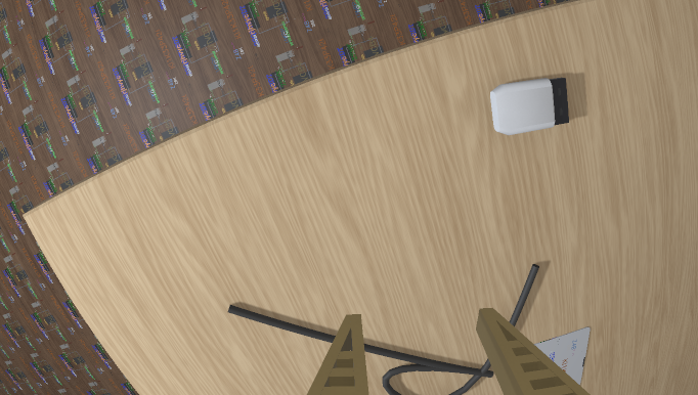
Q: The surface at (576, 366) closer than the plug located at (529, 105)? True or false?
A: False.
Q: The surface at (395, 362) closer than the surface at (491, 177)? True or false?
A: False.
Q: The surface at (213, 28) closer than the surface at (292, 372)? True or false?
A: False.
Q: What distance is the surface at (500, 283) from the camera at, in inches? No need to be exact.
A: 10 inches.
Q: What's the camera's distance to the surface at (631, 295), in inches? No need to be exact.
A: 11 inches.
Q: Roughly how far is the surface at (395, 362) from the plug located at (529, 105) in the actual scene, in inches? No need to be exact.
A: 7 inches.
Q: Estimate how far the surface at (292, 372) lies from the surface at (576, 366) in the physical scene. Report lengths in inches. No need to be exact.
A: 9 inches.
